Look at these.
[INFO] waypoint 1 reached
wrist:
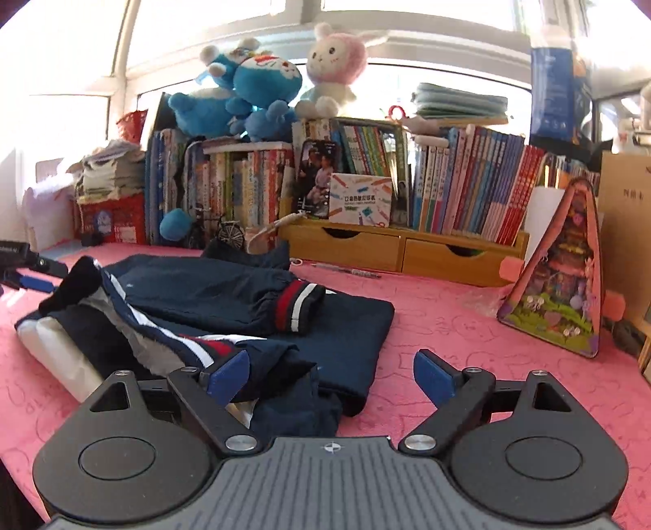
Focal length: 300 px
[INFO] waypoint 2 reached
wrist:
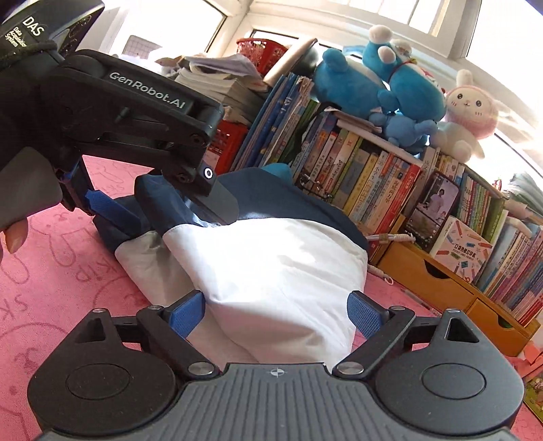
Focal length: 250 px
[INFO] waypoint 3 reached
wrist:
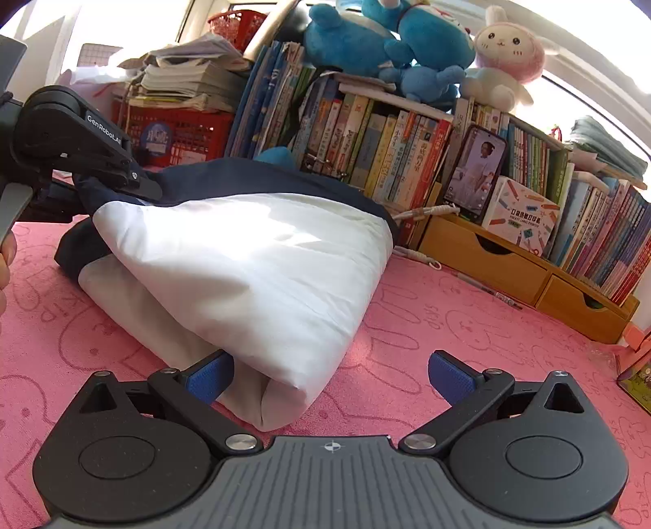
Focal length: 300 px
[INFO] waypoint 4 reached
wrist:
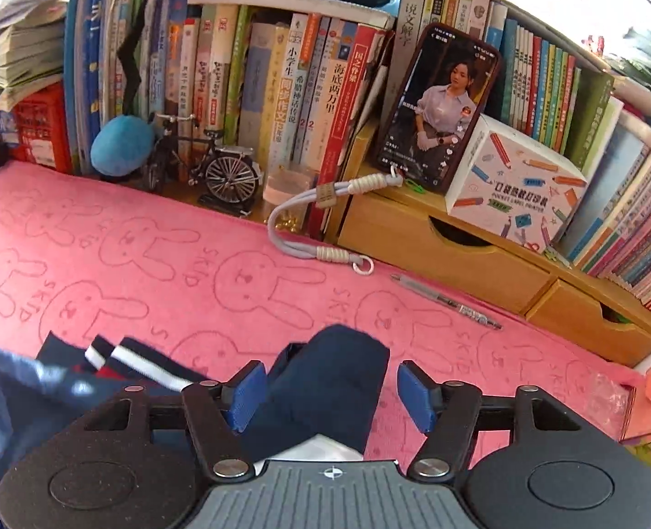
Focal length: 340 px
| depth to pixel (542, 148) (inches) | 10.4 |
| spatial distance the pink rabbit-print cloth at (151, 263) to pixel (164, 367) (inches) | 5.7 |
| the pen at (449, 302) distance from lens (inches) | 13.6 |
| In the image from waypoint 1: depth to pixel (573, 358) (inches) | 12.7 |
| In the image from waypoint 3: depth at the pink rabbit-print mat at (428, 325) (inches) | 11.9 |
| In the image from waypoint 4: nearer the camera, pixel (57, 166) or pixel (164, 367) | pixel (164, 367) |
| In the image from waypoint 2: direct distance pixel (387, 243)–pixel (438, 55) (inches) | 22.1 |
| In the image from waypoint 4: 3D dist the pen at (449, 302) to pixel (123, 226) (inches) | 14.3 |
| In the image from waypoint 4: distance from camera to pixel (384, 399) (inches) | 10.2 |
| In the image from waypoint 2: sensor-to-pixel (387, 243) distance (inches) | 18.8 |
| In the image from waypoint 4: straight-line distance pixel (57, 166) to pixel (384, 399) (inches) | 19.7 |
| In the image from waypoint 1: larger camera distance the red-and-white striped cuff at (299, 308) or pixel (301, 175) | pixel (301, 175) |
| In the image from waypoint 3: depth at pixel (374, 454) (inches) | 2.1 |
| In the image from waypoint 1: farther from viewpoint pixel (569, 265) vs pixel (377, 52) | pixel (377, 52) |
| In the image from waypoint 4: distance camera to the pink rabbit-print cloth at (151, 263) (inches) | 11.9 |
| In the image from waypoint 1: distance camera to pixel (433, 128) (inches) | 20.9 |
